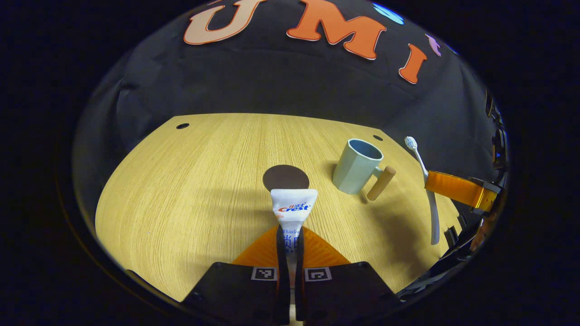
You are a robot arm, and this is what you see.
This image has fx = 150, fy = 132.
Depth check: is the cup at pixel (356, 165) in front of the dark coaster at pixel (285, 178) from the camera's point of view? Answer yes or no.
yes

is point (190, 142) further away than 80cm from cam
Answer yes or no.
no

